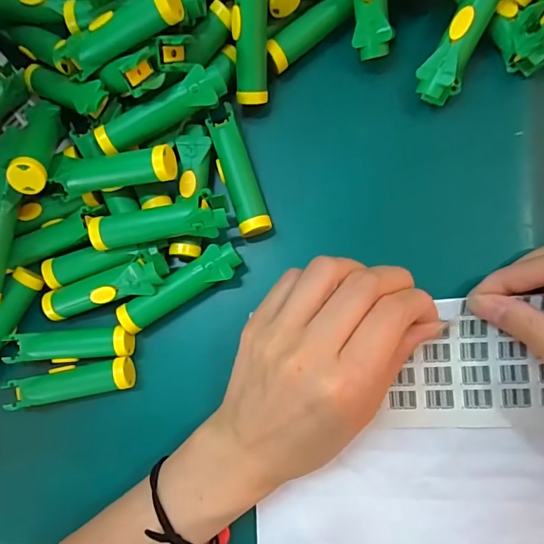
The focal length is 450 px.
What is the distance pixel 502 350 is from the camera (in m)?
0.258

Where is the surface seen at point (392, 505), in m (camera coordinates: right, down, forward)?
(0.069, 0.134, 0.257)

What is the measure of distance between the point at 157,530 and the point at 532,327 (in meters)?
0.213

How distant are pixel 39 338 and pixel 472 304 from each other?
257mm

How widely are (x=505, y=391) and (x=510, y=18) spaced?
206 millimetres

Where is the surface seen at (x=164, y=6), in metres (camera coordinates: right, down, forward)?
(-0.056, -0.137, 0.240)

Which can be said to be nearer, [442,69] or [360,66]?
[442,69]

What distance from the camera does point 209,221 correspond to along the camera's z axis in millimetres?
252

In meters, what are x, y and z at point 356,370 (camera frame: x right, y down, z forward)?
(0.036, 0.043, 0.196)

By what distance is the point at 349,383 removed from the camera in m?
0.193

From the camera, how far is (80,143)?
28.6 cm

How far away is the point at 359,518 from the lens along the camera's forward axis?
25.7cm

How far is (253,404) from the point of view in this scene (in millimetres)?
225

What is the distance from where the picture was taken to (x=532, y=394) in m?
0.254

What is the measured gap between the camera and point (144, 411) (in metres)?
0.283

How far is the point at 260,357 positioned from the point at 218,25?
0.196 metres

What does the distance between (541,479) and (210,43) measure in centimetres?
30.8

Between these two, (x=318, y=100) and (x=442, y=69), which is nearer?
(x=442, y=69)

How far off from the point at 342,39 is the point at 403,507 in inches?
11.06

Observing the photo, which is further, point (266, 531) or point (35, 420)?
point (35, 420)

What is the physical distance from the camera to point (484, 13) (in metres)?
0.261
